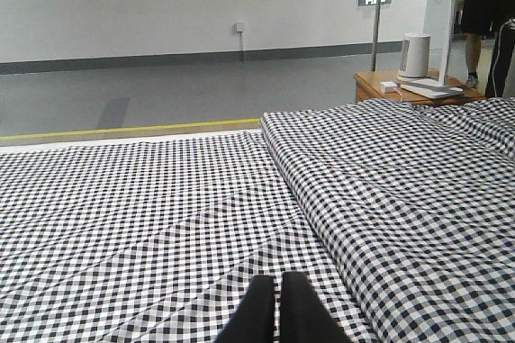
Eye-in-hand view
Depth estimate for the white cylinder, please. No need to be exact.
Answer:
Its depth is about 6 ft.
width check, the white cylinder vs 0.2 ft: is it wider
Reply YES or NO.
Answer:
YES.
